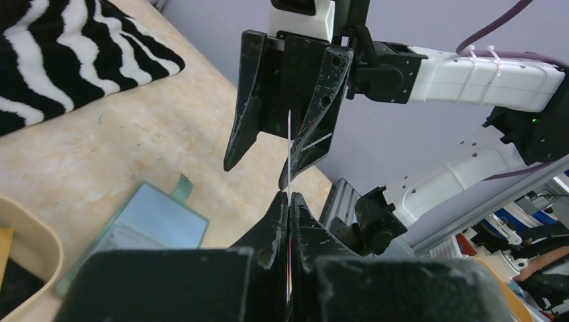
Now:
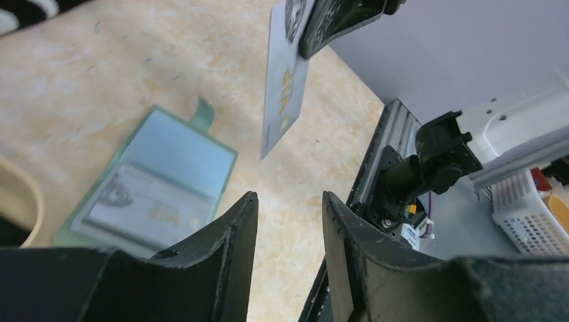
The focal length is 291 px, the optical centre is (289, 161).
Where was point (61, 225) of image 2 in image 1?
[62, 276]
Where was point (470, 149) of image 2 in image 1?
[395, 216]
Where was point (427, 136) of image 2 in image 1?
[363, 207]
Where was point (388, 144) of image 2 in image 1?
[336, 216]
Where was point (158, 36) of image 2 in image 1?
[147, 127]
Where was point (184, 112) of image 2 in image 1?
[166, 186]
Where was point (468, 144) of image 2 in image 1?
[393, 212]
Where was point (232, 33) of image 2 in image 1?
[205, 125]
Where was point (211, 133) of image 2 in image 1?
[188, 204]
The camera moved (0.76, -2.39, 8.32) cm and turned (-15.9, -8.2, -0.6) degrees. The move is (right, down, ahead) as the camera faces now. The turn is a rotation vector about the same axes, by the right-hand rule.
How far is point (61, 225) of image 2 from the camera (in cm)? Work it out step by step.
Match in image 1: (62, 276)
Lens distortion: small
Corrected for the turn = (62, 276) rotated by (15.9, 8.2, 0.6) degrees = (133, 182)
Disparity in x = 133 - 61 = 72 px
Pixels from centre = 133 - 289 = -156 px
Depth = (focal length · move right - pixels from centre · move ahead) / disparity = (291 · 0.76 - (-156) · 8.32) / 72 = (221.16 - (-1297.92)) / 72 = 1519.08 / 72 = 21.1 cm
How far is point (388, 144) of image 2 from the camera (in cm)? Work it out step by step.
Match in image 1: (336, 216)
Lens distortion: small
Corrected for the turn = (336, 216) rotated by (15.9, 8.2, 0.6) degrees = (379, 136)
Disparity in x = 379 - 388 = -9 px, too small to triangulate
Estimated depth ≈ 57.4 cm
